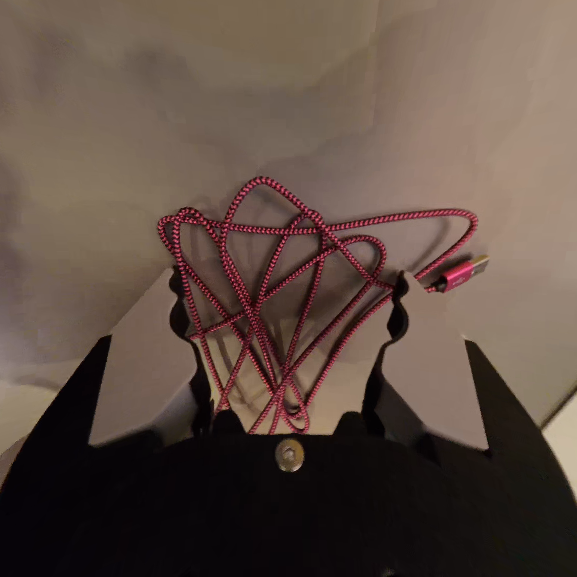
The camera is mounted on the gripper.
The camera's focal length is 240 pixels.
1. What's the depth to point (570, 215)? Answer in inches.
5.5 inches
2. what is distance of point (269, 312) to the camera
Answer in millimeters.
155 millimeters
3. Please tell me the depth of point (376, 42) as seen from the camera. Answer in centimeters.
11.4 centimeters
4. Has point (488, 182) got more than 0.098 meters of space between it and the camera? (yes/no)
yes
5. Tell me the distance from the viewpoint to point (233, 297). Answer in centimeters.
15.1 centimeters
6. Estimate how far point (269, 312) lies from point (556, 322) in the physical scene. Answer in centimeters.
18.8 centimeters
